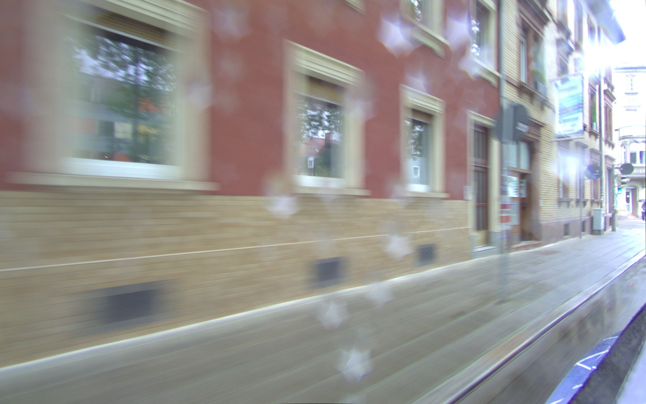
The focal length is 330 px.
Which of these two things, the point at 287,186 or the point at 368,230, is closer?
the point at 287,186

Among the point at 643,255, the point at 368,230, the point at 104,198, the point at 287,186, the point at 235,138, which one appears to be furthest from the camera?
the point at 643,255

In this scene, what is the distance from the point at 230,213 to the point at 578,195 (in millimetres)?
16034

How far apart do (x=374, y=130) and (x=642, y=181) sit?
37.6 meters

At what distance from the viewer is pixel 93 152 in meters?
3.39

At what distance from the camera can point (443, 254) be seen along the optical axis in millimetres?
7129

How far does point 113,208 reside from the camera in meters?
3.28

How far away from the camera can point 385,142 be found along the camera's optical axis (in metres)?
6.01

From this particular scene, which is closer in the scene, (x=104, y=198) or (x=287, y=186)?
(x=104, y=198)

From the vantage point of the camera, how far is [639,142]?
29.7m

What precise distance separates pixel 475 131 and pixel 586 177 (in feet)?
34.6

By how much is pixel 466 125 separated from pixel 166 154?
683 cm

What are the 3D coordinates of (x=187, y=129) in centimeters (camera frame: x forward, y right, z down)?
(375, -147, -74)

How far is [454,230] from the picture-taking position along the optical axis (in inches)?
292

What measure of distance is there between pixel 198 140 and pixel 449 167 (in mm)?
5576

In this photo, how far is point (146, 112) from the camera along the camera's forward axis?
4102 mm

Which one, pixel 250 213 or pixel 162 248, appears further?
pixel 250 213

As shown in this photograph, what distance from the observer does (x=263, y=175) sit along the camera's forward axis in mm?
4389

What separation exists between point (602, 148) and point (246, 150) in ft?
65.3

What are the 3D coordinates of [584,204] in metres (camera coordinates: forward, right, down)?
(13.86, 11.04, 0.24)

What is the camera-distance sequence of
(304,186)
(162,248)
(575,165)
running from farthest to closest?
(575,165)
(304,186)
(162,248)

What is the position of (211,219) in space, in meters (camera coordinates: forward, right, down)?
(3.92, -1.25, 0.24)

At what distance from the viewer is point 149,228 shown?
11.5ft
